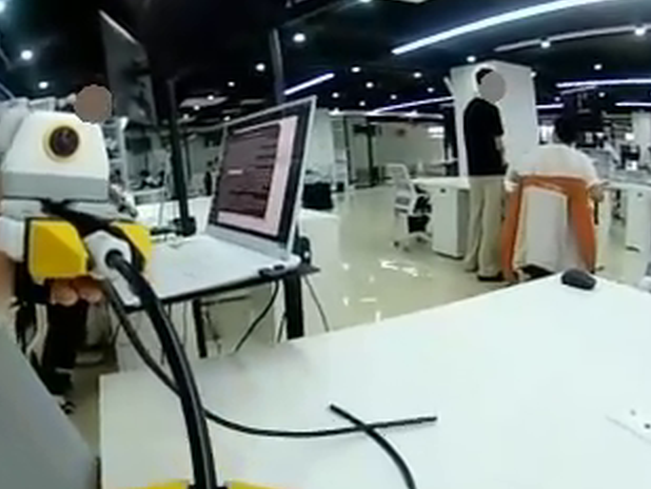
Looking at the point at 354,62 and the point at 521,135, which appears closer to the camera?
the point at 354,62

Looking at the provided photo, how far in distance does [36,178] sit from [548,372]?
0.67m

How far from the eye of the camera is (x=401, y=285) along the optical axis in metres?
3.48

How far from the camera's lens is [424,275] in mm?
3738

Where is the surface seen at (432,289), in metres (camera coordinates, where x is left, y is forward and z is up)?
(-0.842, 3.364, -0.330)

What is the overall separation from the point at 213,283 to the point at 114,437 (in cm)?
24.3

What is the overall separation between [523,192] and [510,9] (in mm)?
2541

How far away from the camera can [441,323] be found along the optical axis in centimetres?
79.0

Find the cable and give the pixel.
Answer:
(205, 479)

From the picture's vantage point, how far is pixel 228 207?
0.83 meters

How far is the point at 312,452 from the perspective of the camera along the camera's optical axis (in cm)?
43.7

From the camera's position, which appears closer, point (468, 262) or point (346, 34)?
point (468, 262)

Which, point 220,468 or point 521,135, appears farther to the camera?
point 521,135

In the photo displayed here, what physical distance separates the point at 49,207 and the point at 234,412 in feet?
1.19

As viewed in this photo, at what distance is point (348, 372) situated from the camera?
2.028 ft

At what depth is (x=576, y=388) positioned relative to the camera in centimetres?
52.6

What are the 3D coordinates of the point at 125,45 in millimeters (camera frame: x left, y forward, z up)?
(657, 1338, 724)

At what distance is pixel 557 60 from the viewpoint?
5.43 meters
